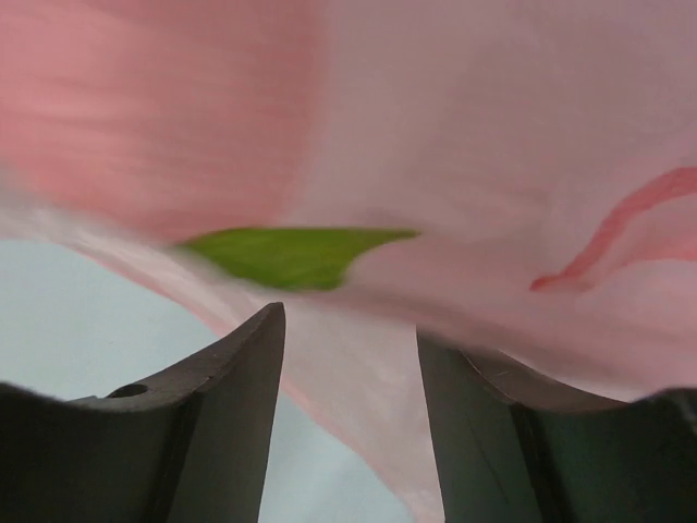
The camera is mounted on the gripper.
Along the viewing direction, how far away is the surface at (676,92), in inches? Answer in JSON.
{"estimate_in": 8.2}
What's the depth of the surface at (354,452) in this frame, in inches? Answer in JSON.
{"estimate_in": 10.3}
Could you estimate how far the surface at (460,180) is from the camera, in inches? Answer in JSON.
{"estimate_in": 8.5}
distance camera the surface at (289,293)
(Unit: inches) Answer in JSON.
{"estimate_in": 9.0}
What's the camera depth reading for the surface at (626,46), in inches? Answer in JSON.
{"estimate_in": 8.1}
